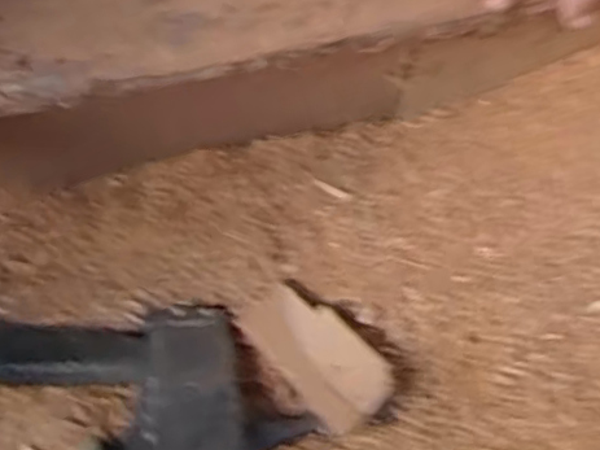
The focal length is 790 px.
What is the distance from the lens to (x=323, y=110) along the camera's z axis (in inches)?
21.33

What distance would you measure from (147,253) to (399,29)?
0.258 metres

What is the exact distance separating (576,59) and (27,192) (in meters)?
0.387

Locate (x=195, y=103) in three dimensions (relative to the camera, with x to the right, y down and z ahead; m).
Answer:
(-0.073, -0.085, 0.542)

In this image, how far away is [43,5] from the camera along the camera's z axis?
0.374 meters

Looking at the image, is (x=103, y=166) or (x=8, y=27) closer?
(x=8, y=27)

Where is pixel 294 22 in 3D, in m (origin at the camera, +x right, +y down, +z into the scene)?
(-0.003, -0.098, 0.376)

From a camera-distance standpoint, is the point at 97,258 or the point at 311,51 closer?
the point at 311,51

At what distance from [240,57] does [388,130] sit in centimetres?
19.4

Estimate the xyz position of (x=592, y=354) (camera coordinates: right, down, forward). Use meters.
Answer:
(0.174, 0.077, 0.481)

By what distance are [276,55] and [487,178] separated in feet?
0.630

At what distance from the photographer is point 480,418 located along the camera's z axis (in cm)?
49.6

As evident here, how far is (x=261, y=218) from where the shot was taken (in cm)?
54.3

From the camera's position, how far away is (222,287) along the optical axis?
55.5cm

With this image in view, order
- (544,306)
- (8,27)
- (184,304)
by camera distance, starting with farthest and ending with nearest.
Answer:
1. (184,304)
2. (544,306)
3. (8,27)

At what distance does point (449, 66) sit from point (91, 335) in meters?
0.300

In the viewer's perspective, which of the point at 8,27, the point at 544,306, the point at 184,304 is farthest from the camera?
the point at 184,304

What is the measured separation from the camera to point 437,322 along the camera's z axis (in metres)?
0.510

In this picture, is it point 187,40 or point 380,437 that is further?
point 380,437

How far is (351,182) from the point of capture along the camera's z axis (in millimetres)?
536

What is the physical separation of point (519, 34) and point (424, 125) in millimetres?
100

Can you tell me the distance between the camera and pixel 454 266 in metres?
0.509

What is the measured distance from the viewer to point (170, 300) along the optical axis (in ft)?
1.817
